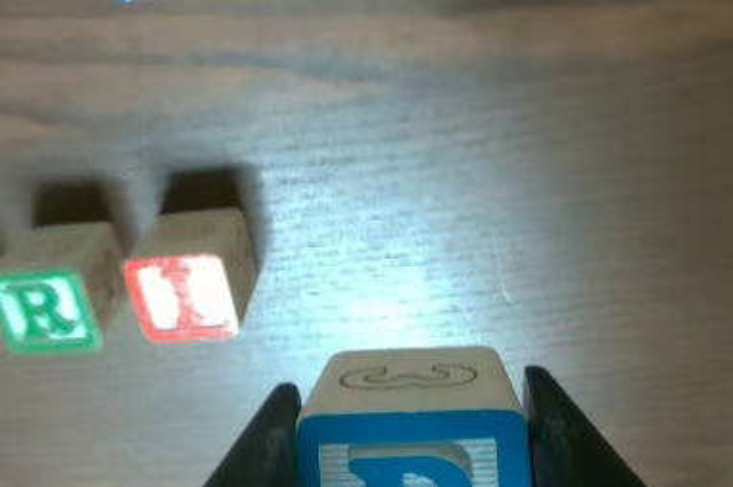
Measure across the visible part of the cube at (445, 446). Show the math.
Actual size ≈ 2.9 cm
Edge pixels: (298, 446), (526, 446)
Size in pixels = 526 - 298 = 228 px
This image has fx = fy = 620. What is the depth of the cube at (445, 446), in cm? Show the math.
Distance = focal length × actual size / size in pixels = 620 × 2.9 / 228 = 7.9 cm
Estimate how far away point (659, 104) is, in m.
0.19
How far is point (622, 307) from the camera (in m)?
0.22
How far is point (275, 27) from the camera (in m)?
0.18
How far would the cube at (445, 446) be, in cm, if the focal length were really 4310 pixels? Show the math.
Distance = focal length × actual size / size in pixels = 4310 × 2.9 / 228 = 54.8 cm
